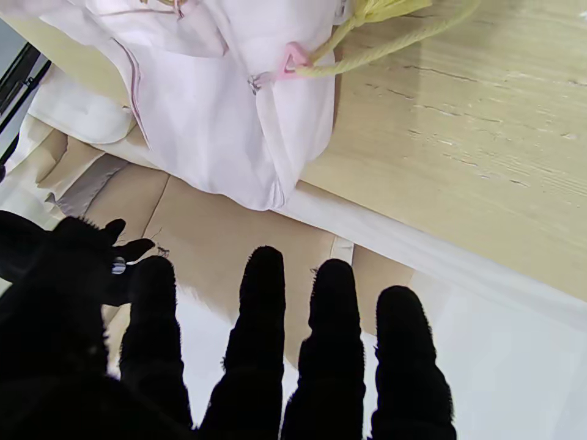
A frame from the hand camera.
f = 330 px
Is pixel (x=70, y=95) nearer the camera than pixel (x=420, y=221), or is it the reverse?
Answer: pixel (x=420, y=221)
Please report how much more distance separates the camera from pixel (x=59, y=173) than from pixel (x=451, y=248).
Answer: 36.6 cm
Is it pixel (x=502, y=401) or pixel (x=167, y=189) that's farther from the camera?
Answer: pixel (x=167, y=189)
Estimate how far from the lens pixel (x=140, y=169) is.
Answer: 70.8 cm
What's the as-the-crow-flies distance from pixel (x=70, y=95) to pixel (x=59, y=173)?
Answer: 22.1 cm
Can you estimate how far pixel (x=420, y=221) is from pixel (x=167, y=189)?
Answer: 47.3 cm
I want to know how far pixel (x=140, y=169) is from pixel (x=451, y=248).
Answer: 61.5 cm
